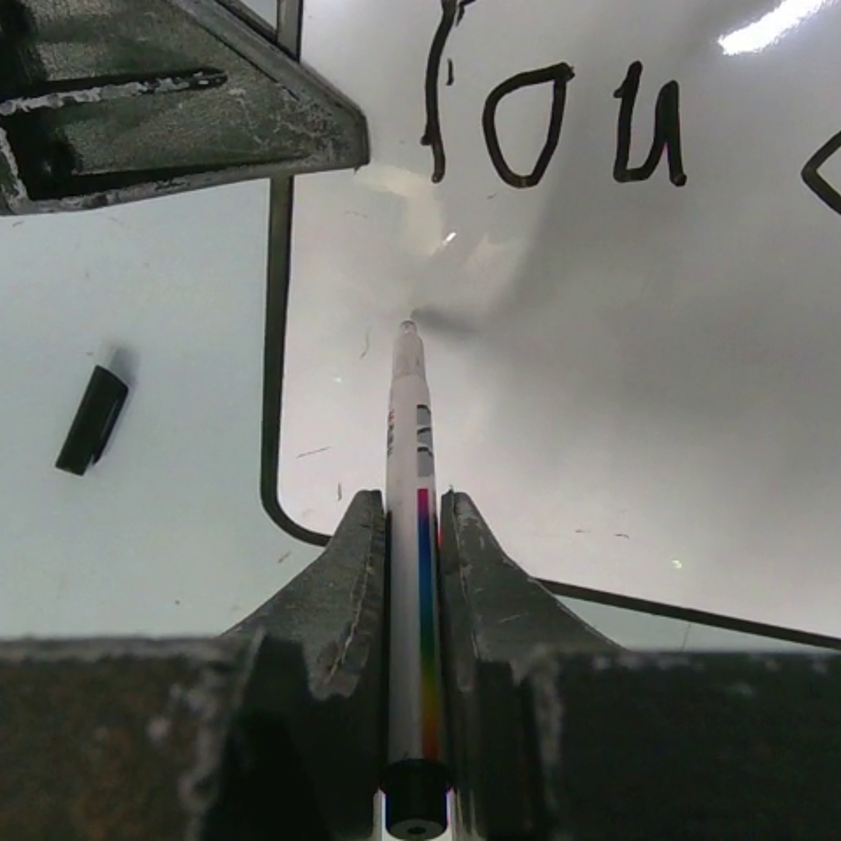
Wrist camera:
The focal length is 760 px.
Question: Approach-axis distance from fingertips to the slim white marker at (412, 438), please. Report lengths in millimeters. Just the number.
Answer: 15

